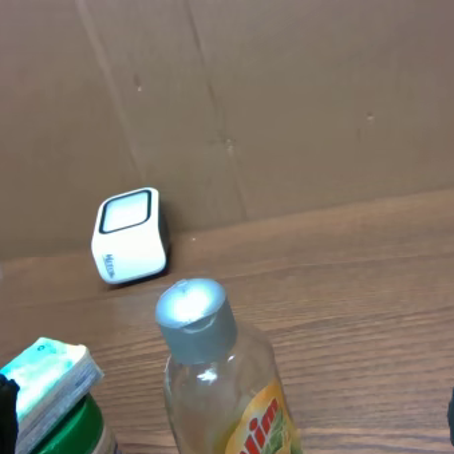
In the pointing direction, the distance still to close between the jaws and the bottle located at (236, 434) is 0.06 meters.
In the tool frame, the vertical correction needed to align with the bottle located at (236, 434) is 0.08 meters down.
